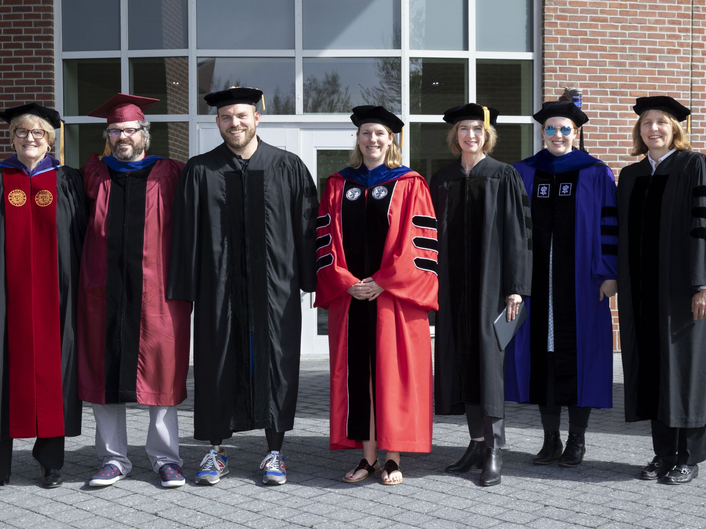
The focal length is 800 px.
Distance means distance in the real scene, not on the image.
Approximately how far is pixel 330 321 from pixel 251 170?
0.97m

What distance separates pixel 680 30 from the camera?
8.71 meters

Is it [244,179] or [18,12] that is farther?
[18,12]

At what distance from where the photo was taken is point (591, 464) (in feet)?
15.7

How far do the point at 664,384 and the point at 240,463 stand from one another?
2.49 meters

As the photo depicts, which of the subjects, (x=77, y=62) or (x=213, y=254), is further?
(x=77, y=62)

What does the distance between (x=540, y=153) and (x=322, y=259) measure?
157cm

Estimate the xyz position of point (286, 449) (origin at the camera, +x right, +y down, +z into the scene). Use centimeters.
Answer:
(-43, 120, 518)

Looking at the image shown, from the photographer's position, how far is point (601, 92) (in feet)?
28.2

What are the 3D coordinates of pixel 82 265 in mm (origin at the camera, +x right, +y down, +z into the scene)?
(-1508, 7, 4464)

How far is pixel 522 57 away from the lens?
8.63 metres

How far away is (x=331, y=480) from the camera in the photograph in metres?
4.48

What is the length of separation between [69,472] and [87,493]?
18.1 inches

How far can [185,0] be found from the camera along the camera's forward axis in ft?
27.6

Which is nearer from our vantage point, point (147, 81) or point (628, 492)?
point (628, 492)

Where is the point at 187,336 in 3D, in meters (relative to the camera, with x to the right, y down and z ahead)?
(-0.95, 0.41, 4.60)

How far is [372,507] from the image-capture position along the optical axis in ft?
13.1

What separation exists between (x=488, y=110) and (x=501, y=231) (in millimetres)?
711

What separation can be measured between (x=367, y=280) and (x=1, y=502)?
222 centimetres

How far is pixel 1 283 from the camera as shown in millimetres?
4348

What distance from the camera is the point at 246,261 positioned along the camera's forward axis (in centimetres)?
449
